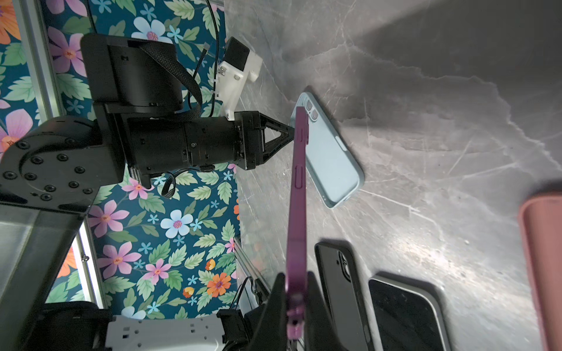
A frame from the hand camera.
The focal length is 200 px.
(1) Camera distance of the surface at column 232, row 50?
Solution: around 23.9 centimeters
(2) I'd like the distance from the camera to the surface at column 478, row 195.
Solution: around 14.4 centimeters
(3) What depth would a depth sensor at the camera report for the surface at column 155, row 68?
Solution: around 18.1 centimeters
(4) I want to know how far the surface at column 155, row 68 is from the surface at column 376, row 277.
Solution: around 30.1 centimeters
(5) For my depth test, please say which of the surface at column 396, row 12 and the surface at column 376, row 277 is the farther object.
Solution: the surface at column 376, row 277
